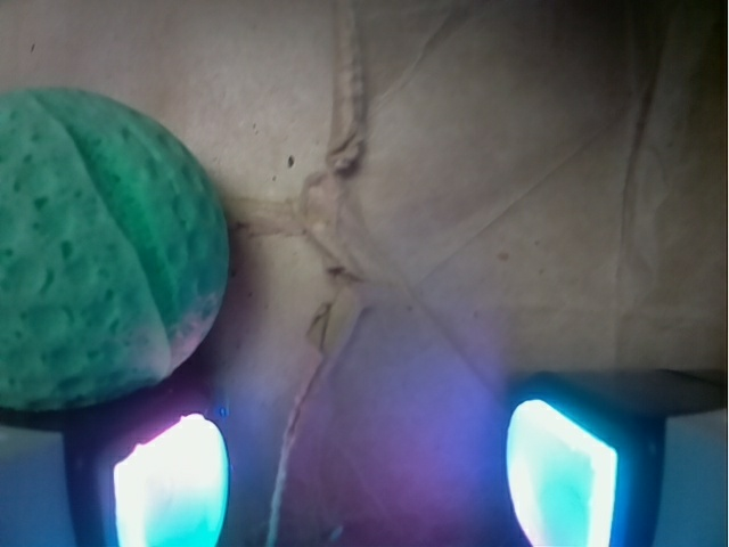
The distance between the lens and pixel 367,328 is 3.2 inches.
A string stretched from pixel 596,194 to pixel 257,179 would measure 3.0 inches.
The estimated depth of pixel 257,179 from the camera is 3.2 inches.
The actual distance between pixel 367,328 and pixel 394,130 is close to 1.7 inches.
